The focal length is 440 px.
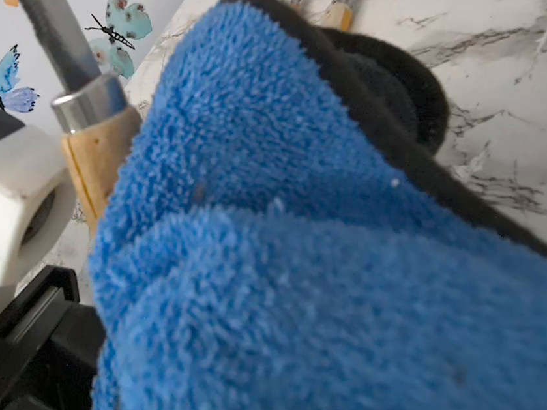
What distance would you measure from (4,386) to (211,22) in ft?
0.384

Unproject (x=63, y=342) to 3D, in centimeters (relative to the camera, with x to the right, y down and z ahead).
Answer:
(-7.1, 4.4, 14.2)

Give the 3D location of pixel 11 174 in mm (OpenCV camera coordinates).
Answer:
(-57, -6, 86)

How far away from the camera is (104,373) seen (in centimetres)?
7.2

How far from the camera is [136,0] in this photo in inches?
25.41

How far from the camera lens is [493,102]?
0.863 feet

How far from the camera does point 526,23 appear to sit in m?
0.275

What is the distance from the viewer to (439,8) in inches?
12.50

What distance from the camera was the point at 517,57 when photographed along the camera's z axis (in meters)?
0.268

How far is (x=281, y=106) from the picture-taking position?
2.76 inches

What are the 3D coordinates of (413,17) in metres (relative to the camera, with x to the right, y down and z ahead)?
(0.094, -0.124, 0.328)

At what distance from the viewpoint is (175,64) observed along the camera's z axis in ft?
0.257

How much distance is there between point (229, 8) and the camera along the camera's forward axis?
7.7 centimetres

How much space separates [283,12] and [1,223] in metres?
0.070
